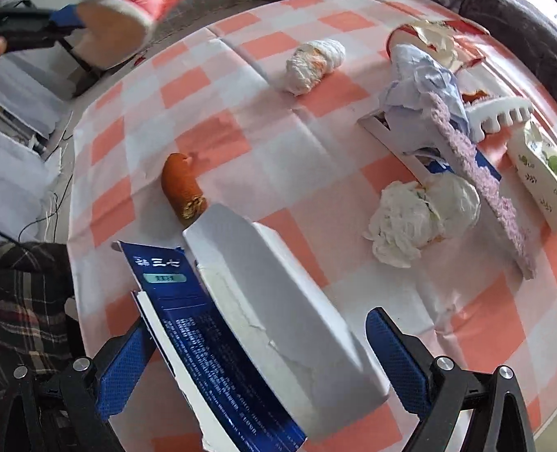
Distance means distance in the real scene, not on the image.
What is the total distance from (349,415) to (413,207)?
101 mm

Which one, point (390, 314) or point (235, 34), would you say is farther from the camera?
point (235, 34)

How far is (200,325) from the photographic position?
0.121m

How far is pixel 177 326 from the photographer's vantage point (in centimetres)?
10.7

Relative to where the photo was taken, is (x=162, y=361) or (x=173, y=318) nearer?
(x=173, y=318)

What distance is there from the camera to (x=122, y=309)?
6.26 inches

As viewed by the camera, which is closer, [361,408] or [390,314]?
[361,408]

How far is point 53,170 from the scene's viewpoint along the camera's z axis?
2.256 ft

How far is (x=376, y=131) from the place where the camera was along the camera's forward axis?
0.167 meters

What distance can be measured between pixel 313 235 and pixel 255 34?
27.8cm

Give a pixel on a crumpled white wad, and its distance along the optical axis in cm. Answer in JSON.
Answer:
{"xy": [421, 220], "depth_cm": 10.8}

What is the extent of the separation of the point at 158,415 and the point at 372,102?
0.956 ft

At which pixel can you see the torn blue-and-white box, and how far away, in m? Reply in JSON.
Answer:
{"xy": [249, 327], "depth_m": 0.107}

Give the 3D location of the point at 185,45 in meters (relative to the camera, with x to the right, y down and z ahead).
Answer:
(-0.131, -0.268, 0.282)

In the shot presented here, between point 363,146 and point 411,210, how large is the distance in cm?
7.5

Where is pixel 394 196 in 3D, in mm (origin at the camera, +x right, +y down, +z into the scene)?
(61, -16, 122)

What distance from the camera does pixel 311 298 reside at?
0.345ft

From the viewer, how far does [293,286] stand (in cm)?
10.8

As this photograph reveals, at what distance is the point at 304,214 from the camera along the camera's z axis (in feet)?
0.518

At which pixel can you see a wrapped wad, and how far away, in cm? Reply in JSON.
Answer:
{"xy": [314, 65], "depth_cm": 17.8}
